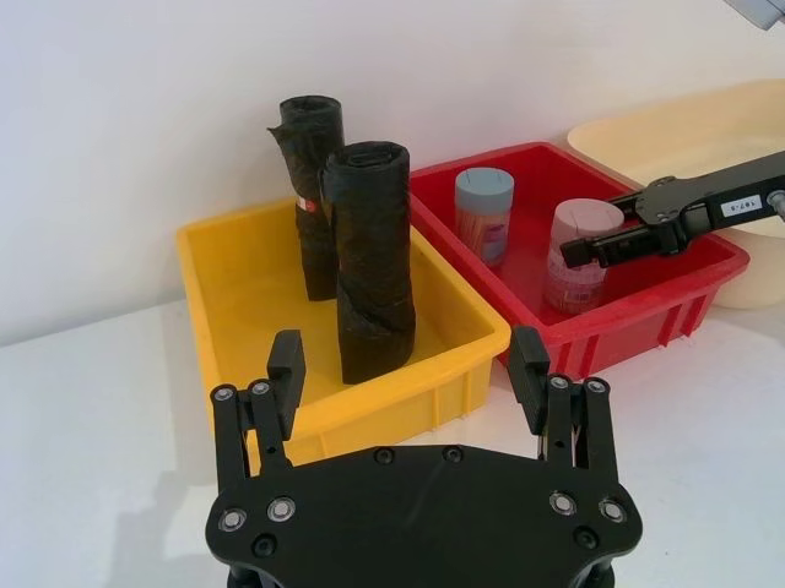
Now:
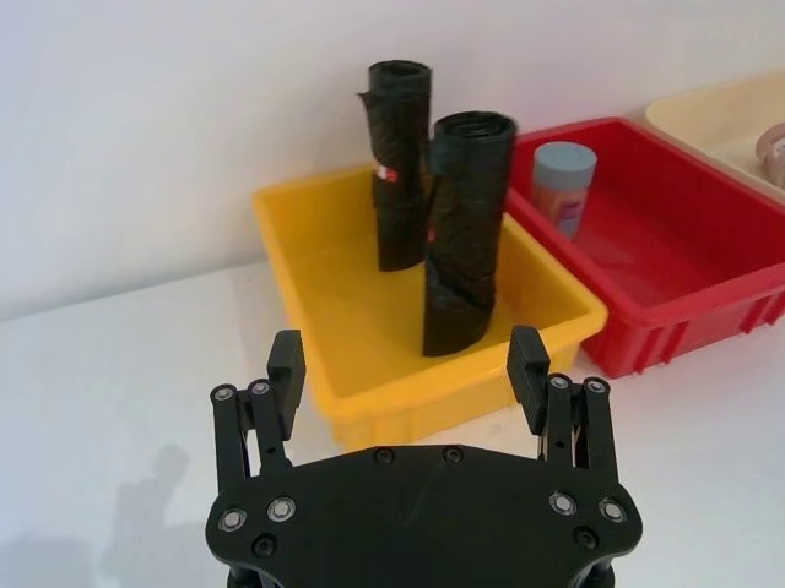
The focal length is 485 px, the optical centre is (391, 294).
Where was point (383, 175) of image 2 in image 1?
[303, 207]
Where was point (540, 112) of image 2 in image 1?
[463, 141]
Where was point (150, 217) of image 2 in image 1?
[71, 257]
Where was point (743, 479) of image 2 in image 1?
[656, 490]
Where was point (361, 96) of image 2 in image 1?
[271, 130]
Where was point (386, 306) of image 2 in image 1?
[314, 336]
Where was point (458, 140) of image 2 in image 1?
[350, 169]
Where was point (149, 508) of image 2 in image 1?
[47, 562]
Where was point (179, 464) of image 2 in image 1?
[86, 511]
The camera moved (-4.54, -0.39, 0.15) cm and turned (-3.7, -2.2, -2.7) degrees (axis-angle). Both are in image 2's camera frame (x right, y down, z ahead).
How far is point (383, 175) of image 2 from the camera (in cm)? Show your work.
Same point in image 1: (303, 207)
Lens distortion: small
With the camera's turn undone = (303, 207) rotated by (3.7, 2.2, 2.7) degrees = (326, 171)
Shift in x = 326 - 383 = -57 px
Pixels from centre = 326 - 391 = -65 px
Depth = (focal length * move right - pixels from centre * move ahead) / shift = (485 * (-4.54) - (-65) * 0.15) / (-57) = (-2201.9 - (-9.75)) / (-57) = -2192.15 / (-57) = 38.5 cm
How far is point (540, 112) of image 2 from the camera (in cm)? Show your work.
Same point in image 1: (463, 141)
Lens distortion: small
With the camera's turn undone = (463, 141) rotated by (3.7, 2.2, 2.7) degrees = (492, 109)
Shift in x = 492 - 540 = -48 px
Pixels from centre = 492 - 391 = 101 px
Depth = (focal length * move right - pixels from centre * move ahead) / shift = (485 * (-4.54) - 101 * 0.15) / (-48) = (-2201.9 - 15.15) / (-48) = -2217.05 / (-48) = 46.2 cm
